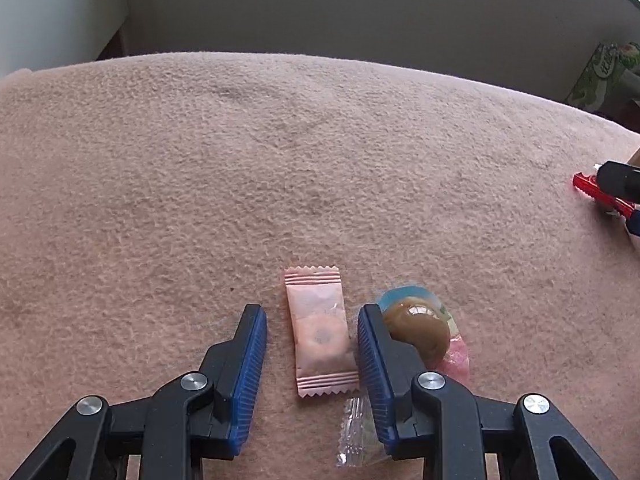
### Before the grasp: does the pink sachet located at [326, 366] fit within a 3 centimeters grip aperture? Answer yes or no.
yes

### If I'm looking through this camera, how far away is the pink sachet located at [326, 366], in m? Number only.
0.115

